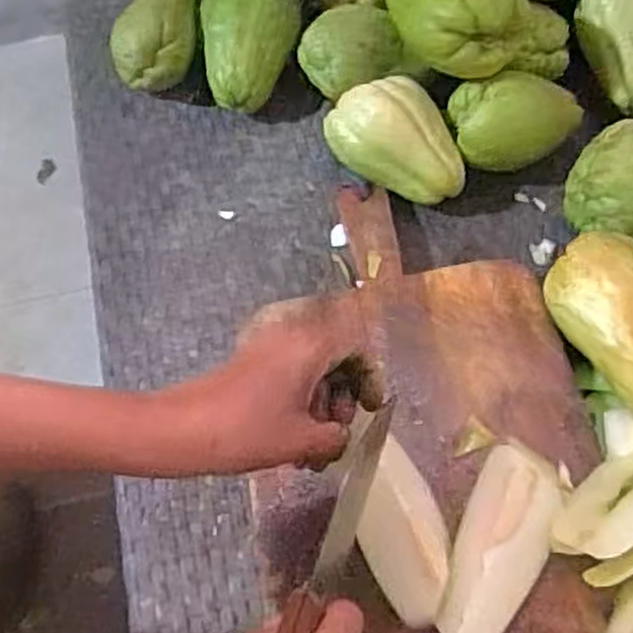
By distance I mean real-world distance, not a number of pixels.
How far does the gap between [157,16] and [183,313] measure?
268 mm

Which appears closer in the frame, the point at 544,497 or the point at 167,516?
the point at 544,497

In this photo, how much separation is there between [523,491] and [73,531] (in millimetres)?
1005

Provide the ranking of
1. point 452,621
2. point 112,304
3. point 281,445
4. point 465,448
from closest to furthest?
point 281,445, point 452,621, point 465,448, point 112,304

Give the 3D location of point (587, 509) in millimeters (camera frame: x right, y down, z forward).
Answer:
(167, 118, 481)

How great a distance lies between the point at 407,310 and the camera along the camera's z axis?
58.7cm

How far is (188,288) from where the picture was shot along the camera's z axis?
0.649m

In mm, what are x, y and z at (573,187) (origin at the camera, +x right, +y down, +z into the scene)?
(201, -101, 597)

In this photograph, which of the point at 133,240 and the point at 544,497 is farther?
the point at 133,240

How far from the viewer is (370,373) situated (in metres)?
0.453

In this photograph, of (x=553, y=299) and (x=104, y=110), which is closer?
(x=553, y=299)

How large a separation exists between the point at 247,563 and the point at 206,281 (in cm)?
22.8

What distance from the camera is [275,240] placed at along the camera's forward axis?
665 mm

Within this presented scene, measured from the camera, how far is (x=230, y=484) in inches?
22.38

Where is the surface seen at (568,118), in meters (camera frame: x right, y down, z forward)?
(0.210, -0.165, 0.632)

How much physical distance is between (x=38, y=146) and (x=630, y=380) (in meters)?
1.482

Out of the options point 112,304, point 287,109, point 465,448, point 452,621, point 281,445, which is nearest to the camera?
point 281,445

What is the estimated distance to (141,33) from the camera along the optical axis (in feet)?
2.229

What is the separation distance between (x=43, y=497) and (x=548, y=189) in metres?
1.022

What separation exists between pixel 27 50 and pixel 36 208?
1.370 feet

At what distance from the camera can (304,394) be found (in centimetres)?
40.8

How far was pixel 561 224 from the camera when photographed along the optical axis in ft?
2.089

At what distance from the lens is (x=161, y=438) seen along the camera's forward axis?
37.8 cm
